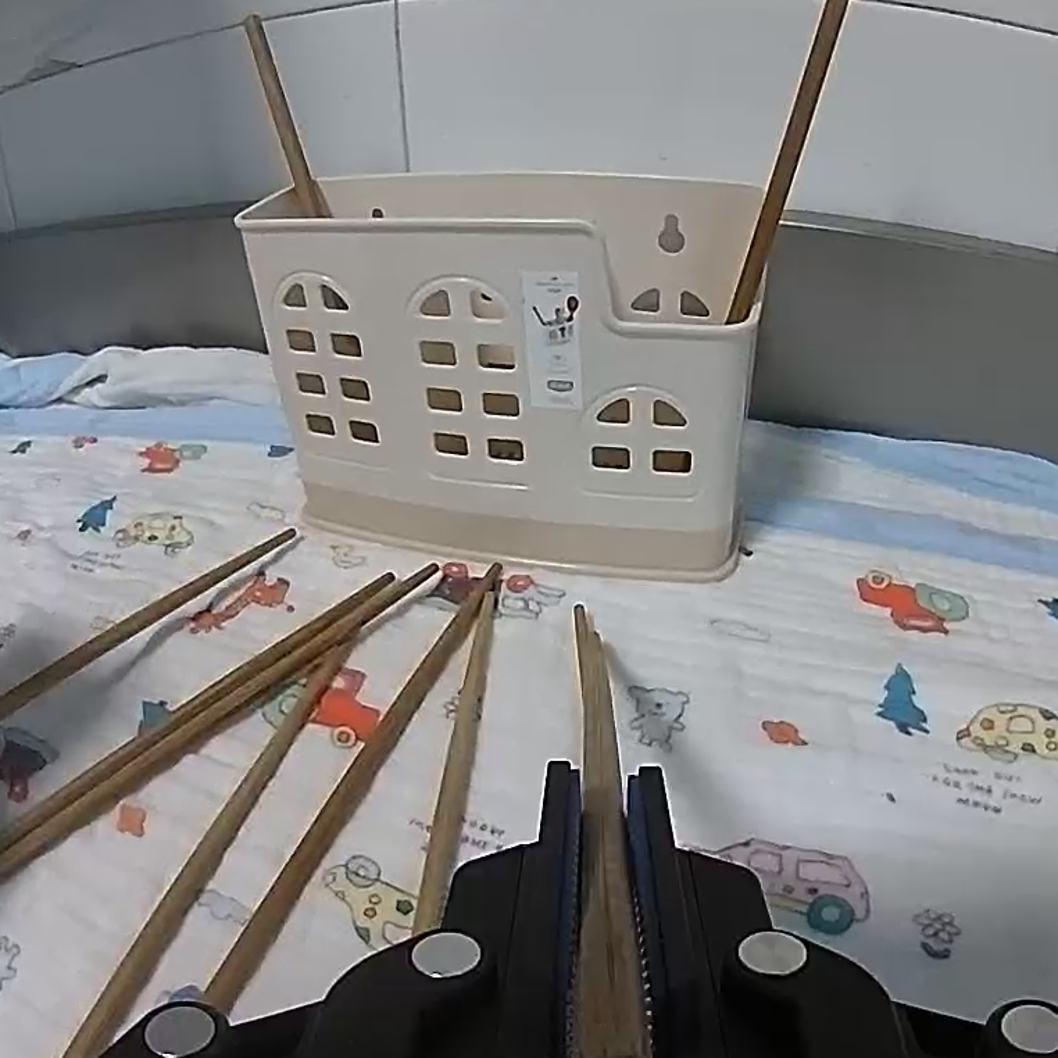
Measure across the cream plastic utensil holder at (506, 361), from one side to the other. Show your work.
Actual size ≈ 15.5 cm
Edges: (483, 555), (504, 173)
Apparent size = sqrt((504 - 483)^2 + (555 - 173)^2) = 383 px
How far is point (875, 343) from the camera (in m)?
0.379
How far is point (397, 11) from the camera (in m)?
0.353
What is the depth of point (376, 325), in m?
0.295
